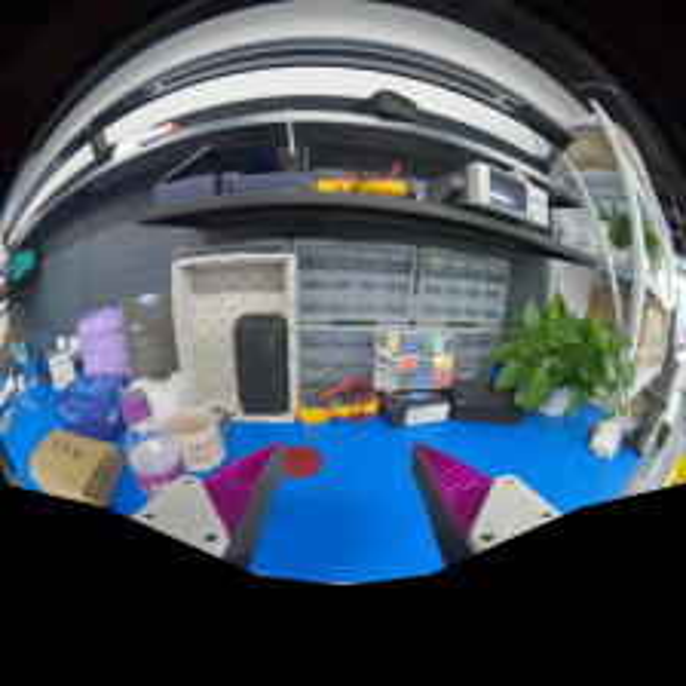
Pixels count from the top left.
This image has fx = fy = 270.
Find the small red disc and give the pixel. If something is missing from the image, reply "NOT_FOUND".

[301, 463]

Depth of the spot at pixel [369, 418] from the viewer (inches)?

22.5 in.

Find a green plant. Give the pixel, then the depth in inches. If something is missing from the image, reply "NOT_FOUND".

[561, 353], 18.2 in

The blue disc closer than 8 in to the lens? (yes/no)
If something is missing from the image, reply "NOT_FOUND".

NOT_FOUND

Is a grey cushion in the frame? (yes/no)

No.

How far away from the viewer does the spot at pixel [558, 402] sit (inches)?

20.4 in.

